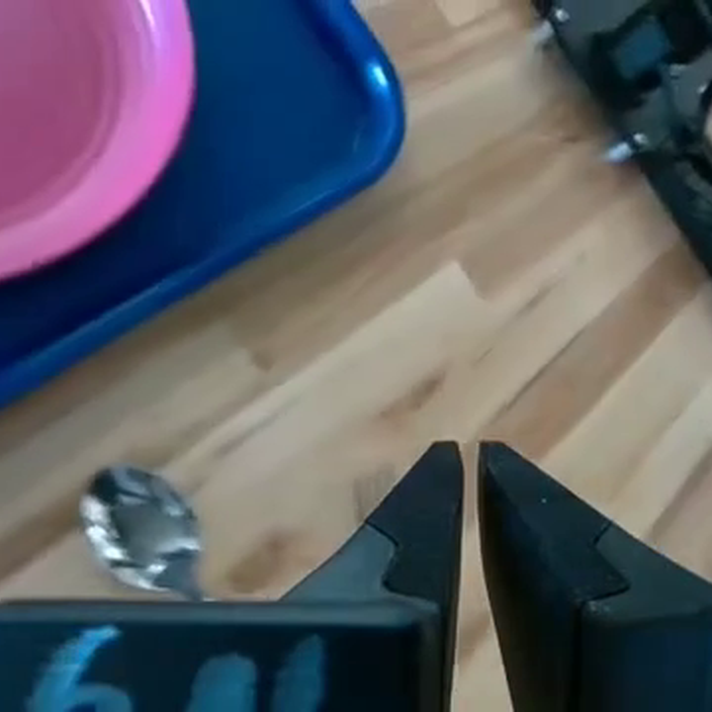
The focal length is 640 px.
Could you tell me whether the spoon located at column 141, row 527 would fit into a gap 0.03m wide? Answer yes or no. no
